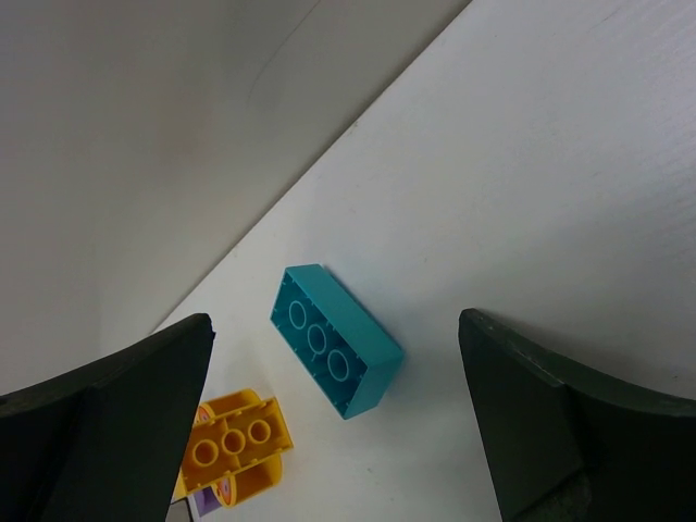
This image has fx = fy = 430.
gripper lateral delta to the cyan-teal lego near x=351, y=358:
0.6 centimetres right.
